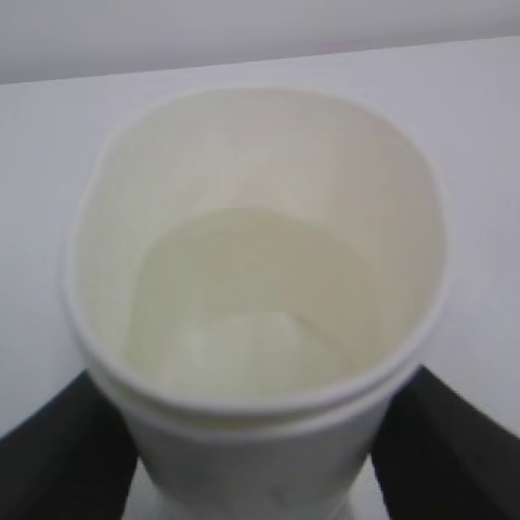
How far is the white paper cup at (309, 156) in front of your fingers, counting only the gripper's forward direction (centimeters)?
2.9 cm
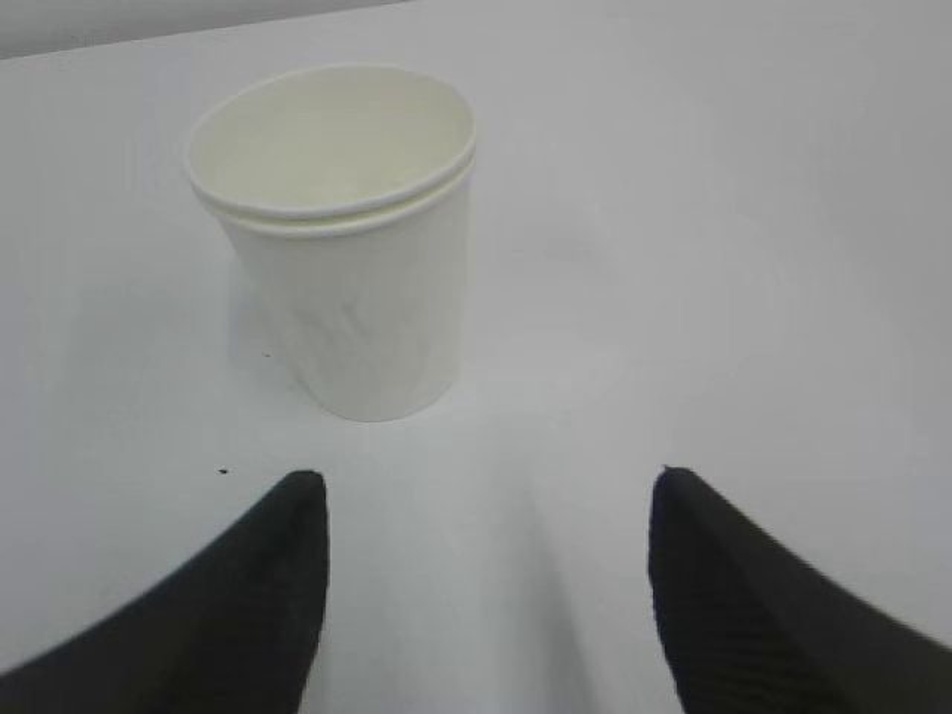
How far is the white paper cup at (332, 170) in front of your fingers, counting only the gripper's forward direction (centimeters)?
12.5 cm
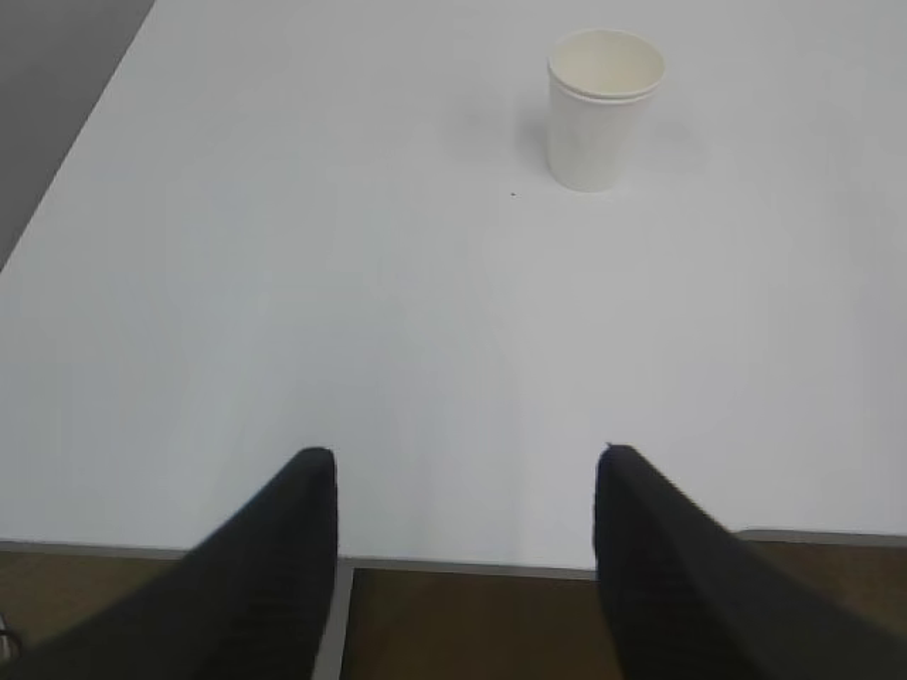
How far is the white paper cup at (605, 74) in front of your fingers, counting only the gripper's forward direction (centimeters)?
40.7 cm
